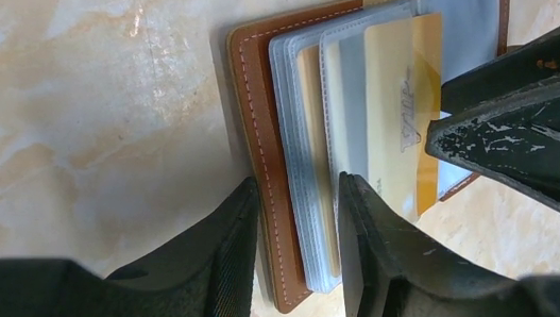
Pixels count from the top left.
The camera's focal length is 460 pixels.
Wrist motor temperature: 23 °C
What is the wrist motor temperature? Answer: 23 °C
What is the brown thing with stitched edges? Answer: A leather wallet or card holder
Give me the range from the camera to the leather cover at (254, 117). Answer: Depth: 13.8 cm.
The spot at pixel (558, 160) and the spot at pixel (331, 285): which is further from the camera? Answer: The spot at pixel (331, 285), by depth.
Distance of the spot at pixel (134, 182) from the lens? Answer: Depth: 13.0 cm.
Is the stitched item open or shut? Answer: Open
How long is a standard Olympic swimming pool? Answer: A standard Olympic swimming pool is 50 metres long.
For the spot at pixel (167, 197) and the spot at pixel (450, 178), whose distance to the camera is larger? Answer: Farther: the spot at pixel (450, 178)
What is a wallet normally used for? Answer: It is used for carrying cards and cash.
